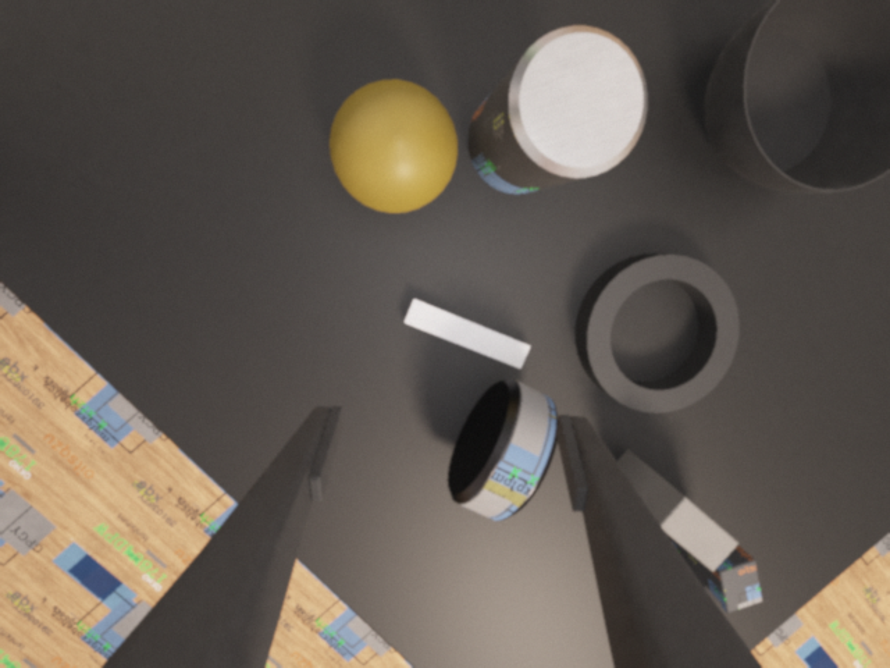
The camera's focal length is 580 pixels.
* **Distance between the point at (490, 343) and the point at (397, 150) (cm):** 14.6
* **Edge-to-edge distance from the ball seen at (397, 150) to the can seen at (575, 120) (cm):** 1.2
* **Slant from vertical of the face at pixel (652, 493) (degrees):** 0
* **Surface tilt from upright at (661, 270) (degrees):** 90
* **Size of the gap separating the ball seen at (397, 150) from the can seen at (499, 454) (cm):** 12.0
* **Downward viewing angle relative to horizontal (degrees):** 78
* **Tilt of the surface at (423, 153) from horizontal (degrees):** 26
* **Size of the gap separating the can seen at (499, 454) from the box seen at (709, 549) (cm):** 8.0
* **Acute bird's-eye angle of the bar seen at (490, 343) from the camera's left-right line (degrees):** 23
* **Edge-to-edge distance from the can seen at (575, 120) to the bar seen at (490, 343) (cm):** 8.6
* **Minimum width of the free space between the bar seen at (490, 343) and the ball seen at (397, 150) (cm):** 5.9
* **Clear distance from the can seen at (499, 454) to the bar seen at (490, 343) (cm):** 1.4
